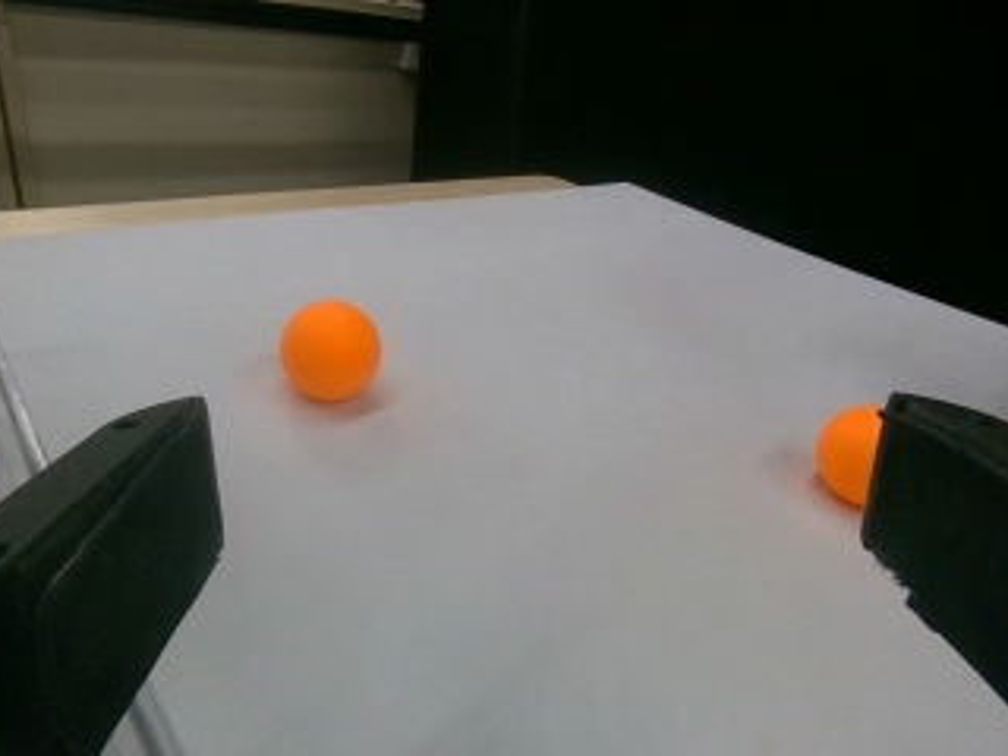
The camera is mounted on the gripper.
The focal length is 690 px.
Determine the physical width of the orange ball @ <332, 335>. Use centimetres.

3.7 cm

